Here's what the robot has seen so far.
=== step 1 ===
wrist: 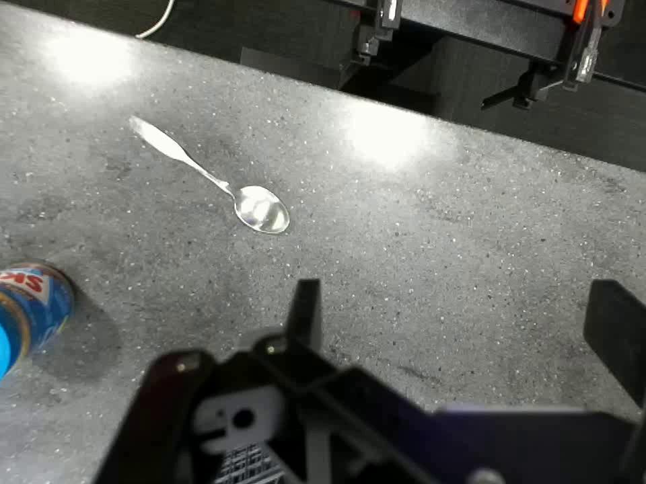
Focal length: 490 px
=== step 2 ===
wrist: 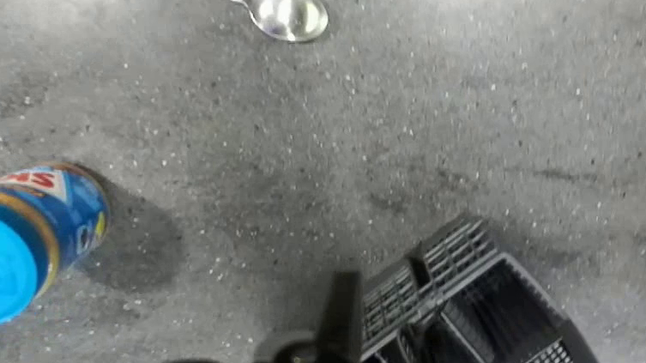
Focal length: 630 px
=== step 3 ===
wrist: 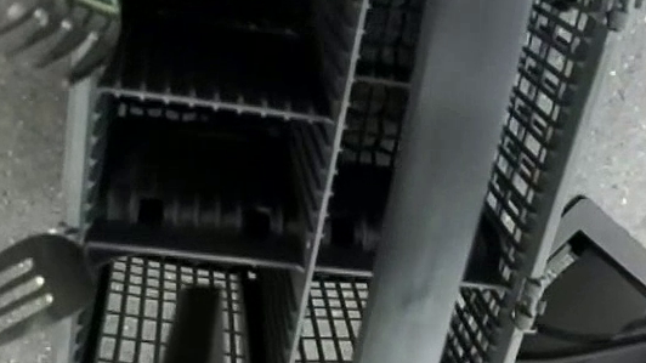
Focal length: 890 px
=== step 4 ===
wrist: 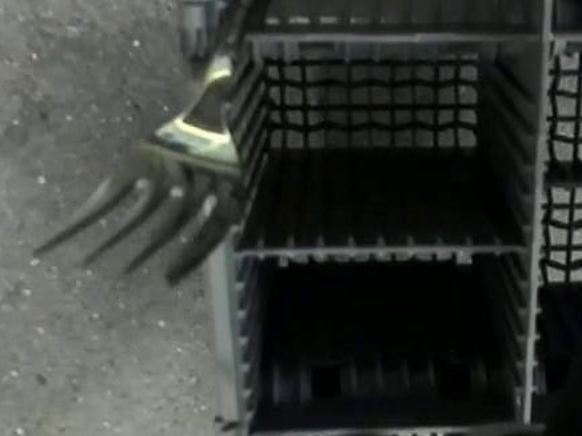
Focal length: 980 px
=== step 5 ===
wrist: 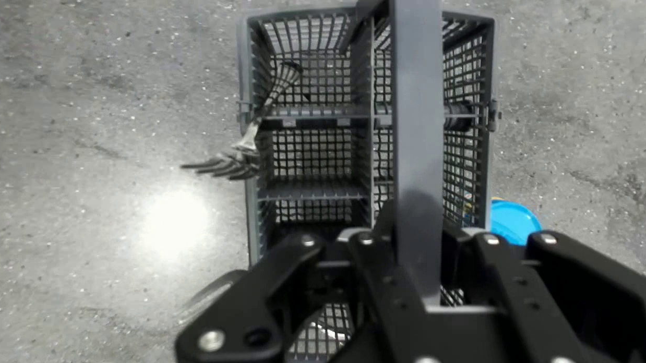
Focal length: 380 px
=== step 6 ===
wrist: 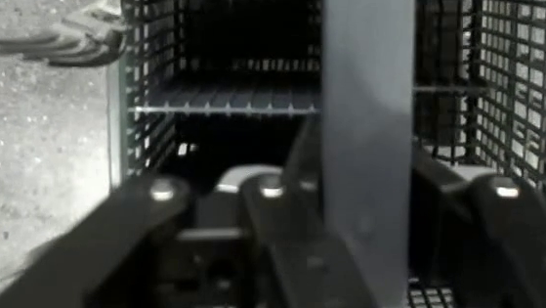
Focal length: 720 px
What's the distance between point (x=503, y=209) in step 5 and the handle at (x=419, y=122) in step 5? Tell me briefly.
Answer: Roughly 25.3 cm in a straight line.
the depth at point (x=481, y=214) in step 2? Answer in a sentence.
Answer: The depth is 49.6 cm.
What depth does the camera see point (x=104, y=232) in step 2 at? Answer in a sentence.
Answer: I'd estimate 48.8 cm.
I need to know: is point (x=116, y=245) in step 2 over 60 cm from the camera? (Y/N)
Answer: N
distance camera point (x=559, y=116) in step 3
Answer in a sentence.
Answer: Its depth is about 27.2 cm.
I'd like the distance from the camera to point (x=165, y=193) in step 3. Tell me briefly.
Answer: 29.6 cm, roughly.
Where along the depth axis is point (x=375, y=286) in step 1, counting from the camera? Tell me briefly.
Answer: Looks like 51.9 cm.
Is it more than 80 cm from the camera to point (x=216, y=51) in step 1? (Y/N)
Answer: Y
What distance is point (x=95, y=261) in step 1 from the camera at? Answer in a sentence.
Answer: Point (x=95, y=261) in step 1 sits about 47.7 cm away.
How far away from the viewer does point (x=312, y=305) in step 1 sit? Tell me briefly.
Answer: Around 13.3 cm.
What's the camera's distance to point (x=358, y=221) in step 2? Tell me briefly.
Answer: About 49.7 cm from the camera.
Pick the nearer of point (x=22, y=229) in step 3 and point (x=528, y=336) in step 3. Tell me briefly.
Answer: Looks like point (x=22, y=229) in step 3.
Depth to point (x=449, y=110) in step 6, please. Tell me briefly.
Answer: About 32.9 cm.
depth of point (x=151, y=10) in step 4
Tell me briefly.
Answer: 35.9 cm.
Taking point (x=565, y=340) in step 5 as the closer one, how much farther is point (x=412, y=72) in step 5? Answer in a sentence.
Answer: The gap is 3.7 cm.
